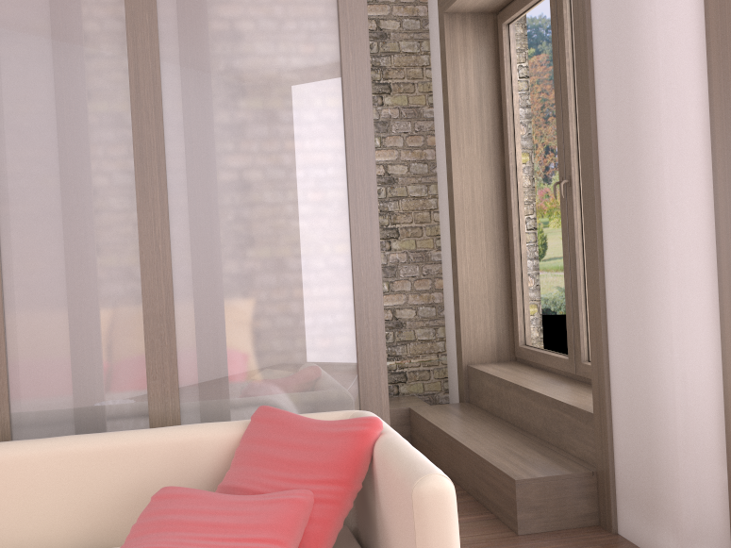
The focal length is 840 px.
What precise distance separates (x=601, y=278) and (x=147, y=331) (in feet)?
6.25

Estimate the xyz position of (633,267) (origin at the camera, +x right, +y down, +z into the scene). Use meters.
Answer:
(1.06, -0.03, 3.31)

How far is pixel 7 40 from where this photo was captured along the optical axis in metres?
2.66

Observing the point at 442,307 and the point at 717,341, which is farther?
the point at 442,307

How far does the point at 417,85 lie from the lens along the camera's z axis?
228 inches

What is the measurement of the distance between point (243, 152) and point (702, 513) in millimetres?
2072

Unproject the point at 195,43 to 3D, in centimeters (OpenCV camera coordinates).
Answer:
(-56, -76, 273)

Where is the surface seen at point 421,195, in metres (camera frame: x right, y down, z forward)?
(0.39, -0.55, 5.82)

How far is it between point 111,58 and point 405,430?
333cm

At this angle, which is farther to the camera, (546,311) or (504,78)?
(504,78)

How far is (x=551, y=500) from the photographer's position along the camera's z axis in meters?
3.64

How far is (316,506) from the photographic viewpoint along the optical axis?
215cm

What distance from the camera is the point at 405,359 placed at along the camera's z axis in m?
5.82

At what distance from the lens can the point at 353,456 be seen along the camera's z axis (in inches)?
87.4

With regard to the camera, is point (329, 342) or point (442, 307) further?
point (442, 307)

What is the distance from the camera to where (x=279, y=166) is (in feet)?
9.17

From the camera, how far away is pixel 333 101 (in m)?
2.83

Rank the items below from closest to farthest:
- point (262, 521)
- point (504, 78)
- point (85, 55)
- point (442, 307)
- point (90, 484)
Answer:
point (262, 521) < point (90, 484) < point (85, 55) < point (504, 78) < point (442, 307)

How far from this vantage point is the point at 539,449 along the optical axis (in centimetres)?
411

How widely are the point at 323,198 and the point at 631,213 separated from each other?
50.3 inches

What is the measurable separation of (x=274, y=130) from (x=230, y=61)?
27cm

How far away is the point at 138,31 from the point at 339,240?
3.09 ft

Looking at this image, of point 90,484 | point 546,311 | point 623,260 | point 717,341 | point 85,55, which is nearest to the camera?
point 90,484
